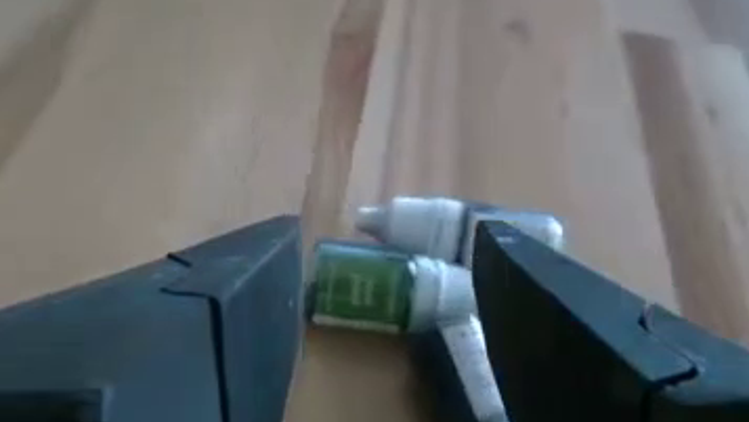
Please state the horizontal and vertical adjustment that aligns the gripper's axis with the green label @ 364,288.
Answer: Left: 0.4 centimetres / down: 3.2 centimetres.
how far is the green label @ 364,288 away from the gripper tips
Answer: Approx. 4.7 centimetres.
